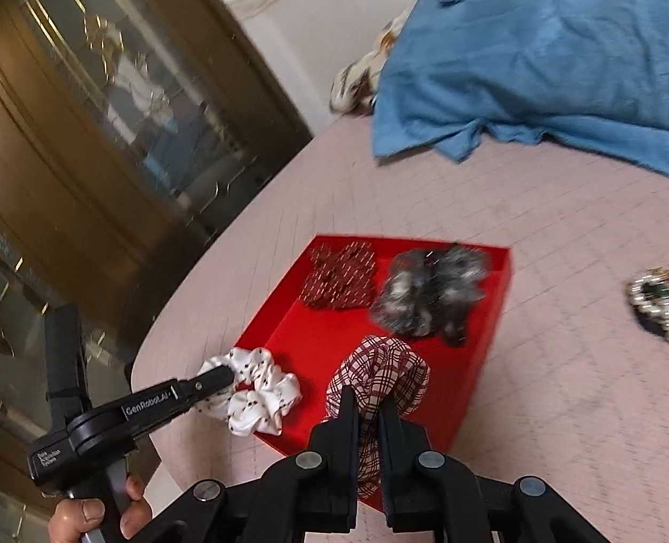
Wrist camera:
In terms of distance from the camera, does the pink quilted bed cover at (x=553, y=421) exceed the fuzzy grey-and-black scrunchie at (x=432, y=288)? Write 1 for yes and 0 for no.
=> 0
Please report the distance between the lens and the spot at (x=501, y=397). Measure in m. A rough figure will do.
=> around 0.21m
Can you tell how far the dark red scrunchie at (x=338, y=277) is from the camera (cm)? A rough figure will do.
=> around 34cm
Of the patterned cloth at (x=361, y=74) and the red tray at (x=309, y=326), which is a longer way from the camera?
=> the patterned cloth
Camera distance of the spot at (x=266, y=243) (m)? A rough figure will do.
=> around 0.54m
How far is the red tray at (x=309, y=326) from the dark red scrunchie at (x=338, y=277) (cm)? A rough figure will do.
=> around 6cm
